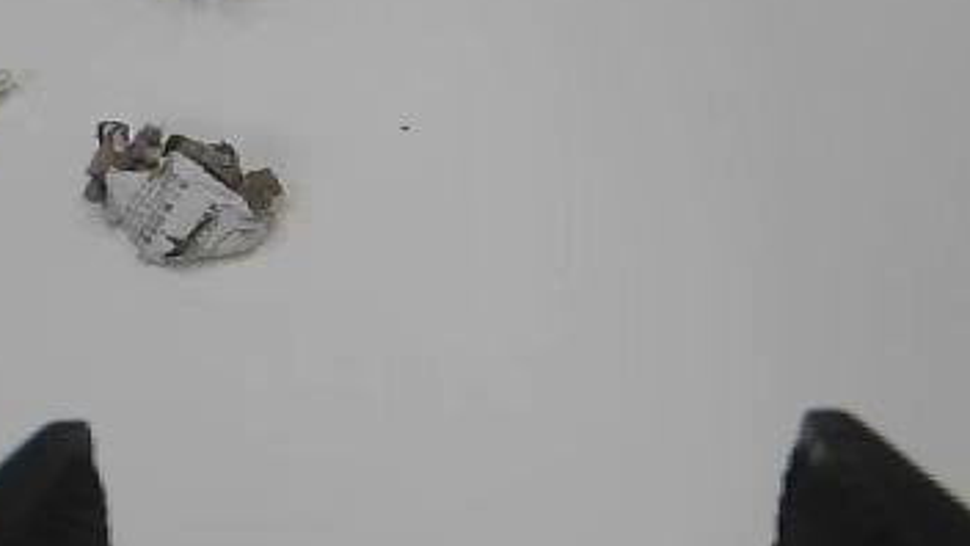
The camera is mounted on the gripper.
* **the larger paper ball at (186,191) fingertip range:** 27.4 cm
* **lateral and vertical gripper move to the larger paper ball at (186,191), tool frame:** left: 6.7 cm, down: 9.1 cm
